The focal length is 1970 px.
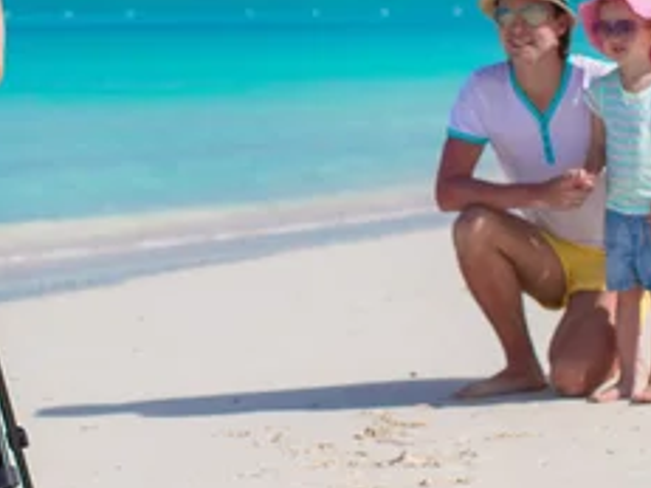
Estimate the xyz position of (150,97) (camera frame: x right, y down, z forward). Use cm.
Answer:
(-256, -215, 2875)

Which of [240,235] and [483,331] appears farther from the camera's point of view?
[240,235]

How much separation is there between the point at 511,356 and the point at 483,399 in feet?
0.60

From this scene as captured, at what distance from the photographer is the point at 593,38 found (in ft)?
18.7

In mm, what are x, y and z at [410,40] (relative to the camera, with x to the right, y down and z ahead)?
(2254, -5409, 52447)

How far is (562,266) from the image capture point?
6.31m

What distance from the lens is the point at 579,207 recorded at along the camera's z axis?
6.20 m

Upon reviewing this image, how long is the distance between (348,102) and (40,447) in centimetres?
2075

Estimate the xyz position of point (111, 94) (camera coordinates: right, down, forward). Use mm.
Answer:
(-3176, -2215, 29110)

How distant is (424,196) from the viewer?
44.7ft

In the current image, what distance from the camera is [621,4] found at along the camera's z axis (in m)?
5.67

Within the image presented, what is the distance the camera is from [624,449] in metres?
5.29

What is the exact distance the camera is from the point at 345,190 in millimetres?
14362

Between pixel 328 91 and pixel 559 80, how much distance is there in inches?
921

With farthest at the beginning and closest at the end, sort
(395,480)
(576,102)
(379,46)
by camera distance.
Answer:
(379,46)
(576,102)
(395,480)

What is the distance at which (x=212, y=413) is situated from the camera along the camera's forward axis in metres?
6.05

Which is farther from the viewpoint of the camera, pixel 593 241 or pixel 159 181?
pixel 159 181

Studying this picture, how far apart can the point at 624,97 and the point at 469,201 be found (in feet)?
2.11

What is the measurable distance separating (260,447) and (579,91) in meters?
1.49

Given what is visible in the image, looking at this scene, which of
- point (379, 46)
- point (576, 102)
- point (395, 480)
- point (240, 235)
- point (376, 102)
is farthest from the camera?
point (379, 46)

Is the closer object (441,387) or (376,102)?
(441,387)

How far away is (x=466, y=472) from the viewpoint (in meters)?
5.11

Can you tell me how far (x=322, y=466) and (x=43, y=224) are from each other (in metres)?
7.35
